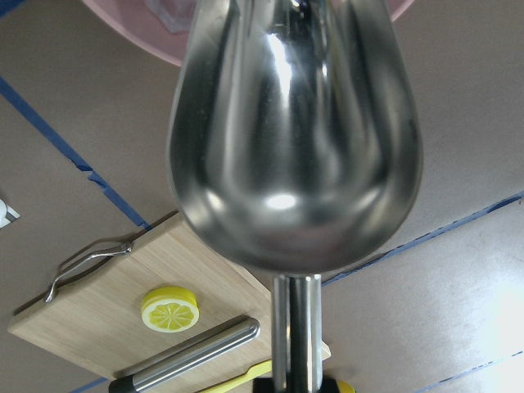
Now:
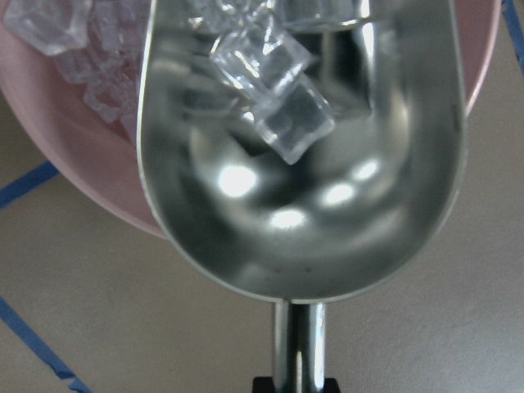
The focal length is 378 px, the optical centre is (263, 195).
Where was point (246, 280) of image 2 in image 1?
moved
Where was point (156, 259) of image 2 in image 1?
[157, 72]
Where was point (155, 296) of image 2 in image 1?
[157, 107]
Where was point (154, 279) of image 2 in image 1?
[155, 92]
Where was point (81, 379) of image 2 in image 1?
[98, 172]
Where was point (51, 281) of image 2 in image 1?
[64, 86]
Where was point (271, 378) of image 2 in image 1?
on the gripper
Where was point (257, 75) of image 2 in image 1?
out of view
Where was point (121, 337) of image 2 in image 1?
[129, 141]
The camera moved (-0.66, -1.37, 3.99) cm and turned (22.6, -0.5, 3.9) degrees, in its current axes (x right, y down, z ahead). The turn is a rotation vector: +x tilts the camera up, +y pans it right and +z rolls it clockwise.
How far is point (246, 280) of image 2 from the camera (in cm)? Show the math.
Match in image 1: it moved, so can't triangulate
Estimated depth ≈ 10.9 cm
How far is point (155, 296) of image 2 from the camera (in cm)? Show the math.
Match in image 1: (157, 107)
Lens distortion: small
Without the rotation = (157, 107) rotated by (-22.6, 0.5, -3.9) degrees = (161, 265)
Shift in y = 265 - 296 = -31 px
Pixels from centre = 265 - 195 = 70 px
Depth = (focal length * move down - pixels from centre * move ahead) / shift = (378 * (-1.37) - 70 * 3.99) / (-31) = (-517.86 - 279.3) / (-31) = -797.16 / (-31) = 25.7 cm
